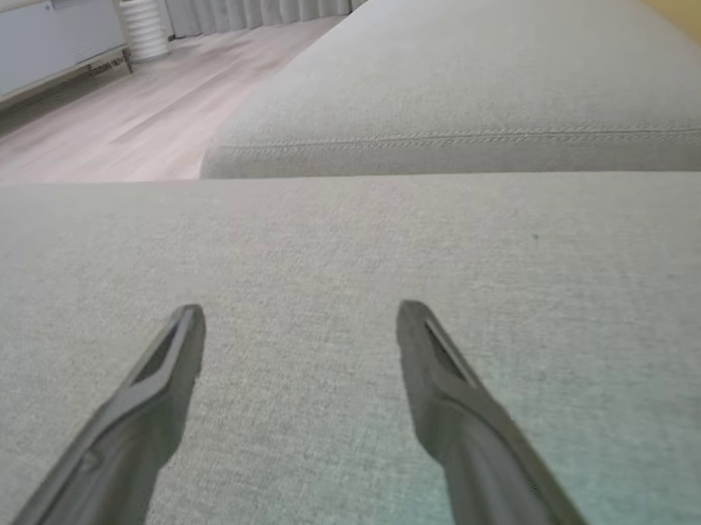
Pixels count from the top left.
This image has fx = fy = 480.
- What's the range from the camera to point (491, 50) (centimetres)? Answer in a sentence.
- The depth of point (491, 50) is 54.6 cm.
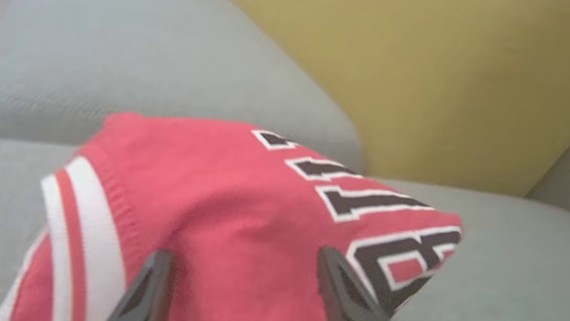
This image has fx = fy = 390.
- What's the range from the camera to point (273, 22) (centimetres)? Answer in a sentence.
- The depth of point (273, 22) is 110.1 cm.
